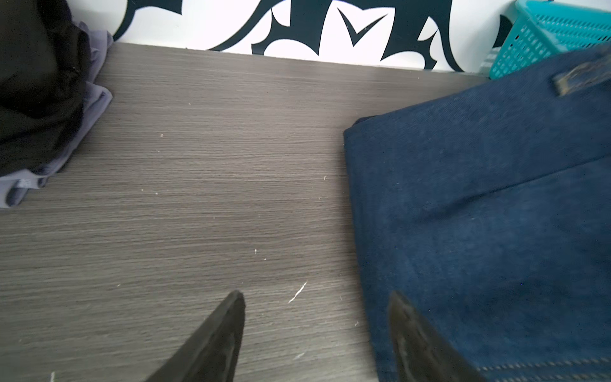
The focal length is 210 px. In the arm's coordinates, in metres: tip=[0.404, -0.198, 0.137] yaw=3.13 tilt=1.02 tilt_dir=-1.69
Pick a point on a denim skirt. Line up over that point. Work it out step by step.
Denim skirt: pixel (479, 215)
Spot straight below the gripper: (289, 313)
Error right in the picture: about 0.147 m
Error up in the picture: about 0.065 m
Picture right, in the arm's axes = (cos(yaw), sin(yaw)) = (cos(3.13), sin(3.13)) = (-1.000, 0.012)
Picture up, in the arm's axes = (-sin(yaw), cos(yaw)) = (-0.012, -1.000)
Move = error right * picture right + error up * picture up = 0.147 * (-1.000, 0.012) + 0.065 * (-0.012, -1.000) = (-0.148, -0.063) m
Goal = tip + move = (0.404, -0.198) + (-0.148, -0.063) = (0.256, -0.261) m
Length of the move = sqrt((-0.148)^2 + (-0.063)^2) = 0.161 m
Lined up to begin with (within 0.02 m)? 0.161 >= 0.02, so no
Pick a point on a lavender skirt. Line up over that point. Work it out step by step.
Lavender skirt: pixel (95, 102)
Spot straight below the gripper: (289, 313)
Error right in the picture: about -0.247 m
Error up in the picture: about 0.209 m
Picture right, in the arm's axes = (cos(yaw), sin(yaw)) = (cos(3.13), sin(3.13)) = (-1.000, 0.012)
Picture up, in the arm's axes = (-sin(yaw), cos(yaw)) = (-0.012, -1.000)
Move = error right * picture right + error up * picture up = -0.247 * (-1.000, 0.012) + 0.209 * (-0.012, -1.000) = (0.244, -0.212) m
Goal = tip + move = (0.404, -0.198) + (0.244, -0.212) = (0.648, -0.410) m
Length of the move = sqrt(0.244^2 + (-0.212)^2) = 0.323 m
Lined up to begin with (within 0.02 m)? 0.323 >= 0.02, so no
